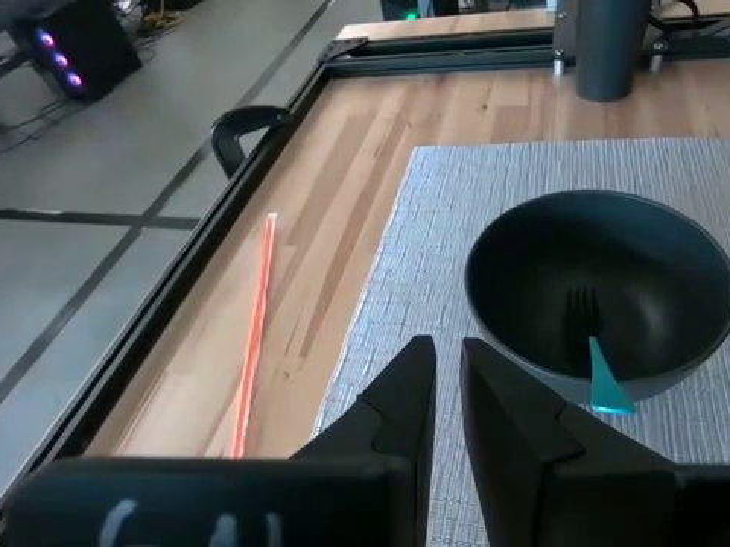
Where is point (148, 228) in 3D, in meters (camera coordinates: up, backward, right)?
(0.190, -2.180, -0.915)

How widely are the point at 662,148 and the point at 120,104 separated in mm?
3429

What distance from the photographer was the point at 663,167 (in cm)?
44.5

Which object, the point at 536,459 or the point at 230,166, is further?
the point at 230,166

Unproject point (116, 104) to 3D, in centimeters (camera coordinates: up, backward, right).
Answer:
(106.3, -323.4, -155.0)

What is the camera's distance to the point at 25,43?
10.406 ft

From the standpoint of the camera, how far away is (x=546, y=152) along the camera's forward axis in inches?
19.83

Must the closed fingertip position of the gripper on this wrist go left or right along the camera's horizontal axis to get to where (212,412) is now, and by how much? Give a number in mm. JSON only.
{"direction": "left", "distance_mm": 137}

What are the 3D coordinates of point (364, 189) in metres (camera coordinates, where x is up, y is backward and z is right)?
(0.091, -0.539, 0.000)

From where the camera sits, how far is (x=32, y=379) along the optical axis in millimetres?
1721

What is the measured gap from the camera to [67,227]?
234.8 centimetres

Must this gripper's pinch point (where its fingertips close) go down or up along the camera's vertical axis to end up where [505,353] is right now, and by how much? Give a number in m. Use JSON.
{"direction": "down", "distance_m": 0.024}

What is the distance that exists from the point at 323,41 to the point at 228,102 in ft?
2.627

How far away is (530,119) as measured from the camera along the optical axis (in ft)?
1.819

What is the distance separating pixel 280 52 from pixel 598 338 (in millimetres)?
3347

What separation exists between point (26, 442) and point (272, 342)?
1516mm

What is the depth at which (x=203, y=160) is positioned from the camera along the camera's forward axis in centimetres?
248.8

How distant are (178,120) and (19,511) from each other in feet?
10.243

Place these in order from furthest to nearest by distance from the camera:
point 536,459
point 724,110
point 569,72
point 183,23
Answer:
point 183,23 → point 569,72 → point 724,110 → point 536,459

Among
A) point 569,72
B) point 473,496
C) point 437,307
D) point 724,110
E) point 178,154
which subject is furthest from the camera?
point 178,154

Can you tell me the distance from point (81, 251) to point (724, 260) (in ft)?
7.792

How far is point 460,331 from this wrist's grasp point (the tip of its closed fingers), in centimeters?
27.7

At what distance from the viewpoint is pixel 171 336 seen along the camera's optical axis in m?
0.460

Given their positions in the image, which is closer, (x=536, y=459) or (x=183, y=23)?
(x=536, y=459)

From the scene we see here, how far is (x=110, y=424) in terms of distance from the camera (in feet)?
1.344

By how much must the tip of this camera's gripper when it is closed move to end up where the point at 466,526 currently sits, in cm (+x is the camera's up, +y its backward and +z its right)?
(-13.0, -17.6, 4.0)

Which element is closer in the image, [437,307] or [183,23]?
[437,307]
